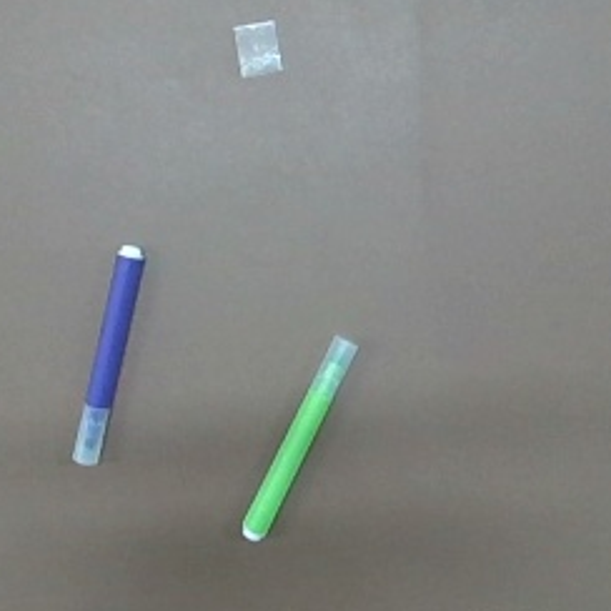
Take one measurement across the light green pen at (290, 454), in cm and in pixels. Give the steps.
Real span ≈ 13.0 cm
Endpoints: (248, 539), (347, 342)
Span in pixels = sqrt((347 - 248)^2 + (539 - 342)^2) = 220 px
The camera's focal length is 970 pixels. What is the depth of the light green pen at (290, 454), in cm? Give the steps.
Depth = focal length * real span / span in pixels = 970 * 13.0 / 220 = 57.3 cm
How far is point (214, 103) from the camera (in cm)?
56.7
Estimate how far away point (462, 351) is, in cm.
57.1
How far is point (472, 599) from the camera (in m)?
0.580
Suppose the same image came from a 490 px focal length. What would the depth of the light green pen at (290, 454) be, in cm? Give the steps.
Depth = focal length * real span / span in pixels = 490 * 13.0 / 220 = 29.0 cm
